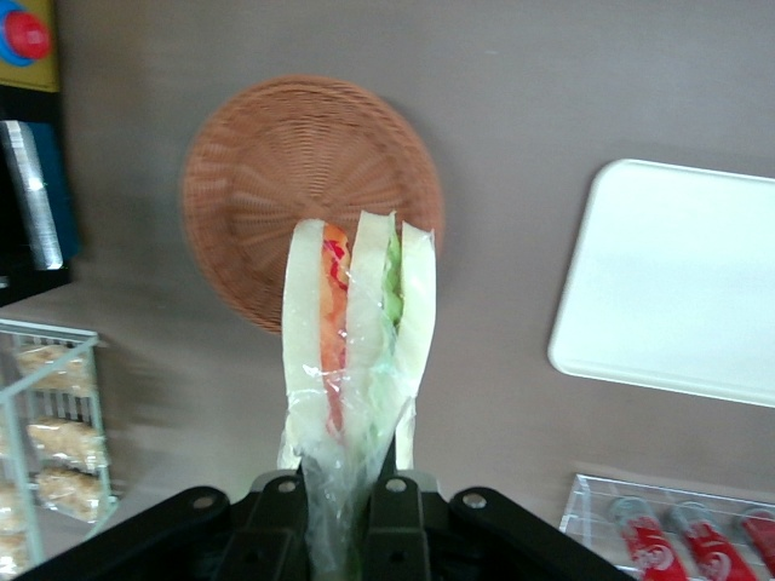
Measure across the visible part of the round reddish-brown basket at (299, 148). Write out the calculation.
Physical size: about 28.6 cm
Edges: (192, 247), (414, 132)
Size in the image = sqrt((414 - 192)^2 + (247 - 132)^2) = 250 px
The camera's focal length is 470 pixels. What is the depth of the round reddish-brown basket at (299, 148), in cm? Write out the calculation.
Distance = focal length * physical size / size in the image = 470 * 28.6 / 250 = 53.8 cm
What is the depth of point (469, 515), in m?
0.103
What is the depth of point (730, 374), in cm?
57.8
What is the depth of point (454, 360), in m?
0.617
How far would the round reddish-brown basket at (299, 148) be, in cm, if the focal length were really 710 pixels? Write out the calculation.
Distance = focal length * physical size / size in the image = 710 * 28.6 / 250 = 81.2 cm
